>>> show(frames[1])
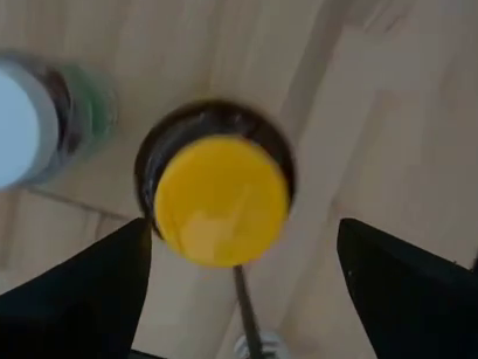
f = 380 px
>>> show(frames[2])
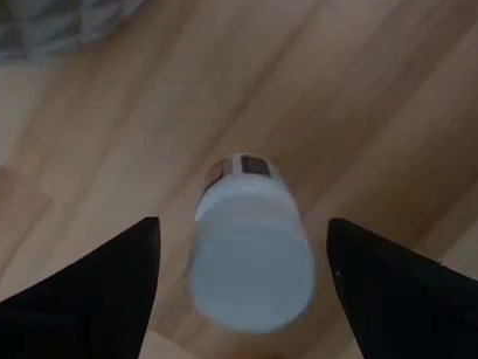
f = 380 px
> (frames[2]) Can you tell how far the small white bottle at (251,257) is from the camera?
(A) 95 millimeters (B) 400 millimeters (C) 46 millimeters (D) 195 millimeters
(A) 95 millimeters
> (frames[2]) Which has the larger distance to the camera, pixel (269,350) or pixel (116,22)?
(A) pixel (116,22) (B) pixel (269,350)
(B) pixel (269,350)
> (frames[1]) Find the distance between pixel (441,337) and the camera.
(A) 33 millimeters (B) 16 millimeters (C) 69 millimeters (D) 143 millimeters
(C) 69 millimeters
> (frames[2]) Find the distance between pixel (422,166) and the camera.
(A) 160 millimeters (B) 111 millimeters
(A) 160 millimeters
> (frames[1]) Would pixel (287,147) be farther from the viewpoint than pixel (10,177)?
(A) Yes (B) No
(A) Yes
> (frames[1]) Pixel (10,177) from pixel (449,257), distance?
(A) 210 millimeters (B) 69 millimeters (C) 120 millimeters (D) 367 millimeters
(D) 367 millimeters
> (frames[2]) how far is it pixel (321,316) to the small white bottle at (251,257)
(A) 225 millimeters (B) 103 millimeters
(B) 103 millimeters
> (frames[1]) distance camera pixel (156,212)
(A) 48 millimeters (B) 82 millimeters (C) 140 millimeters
(C) 140 millimeters
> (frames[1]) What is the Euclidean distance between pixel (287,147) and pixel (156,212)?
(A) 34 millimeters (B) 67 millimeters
(B) 67 millimeters
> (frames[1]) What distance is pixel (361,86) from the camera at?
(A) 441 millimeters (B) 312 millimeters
(B) 312 millimeters
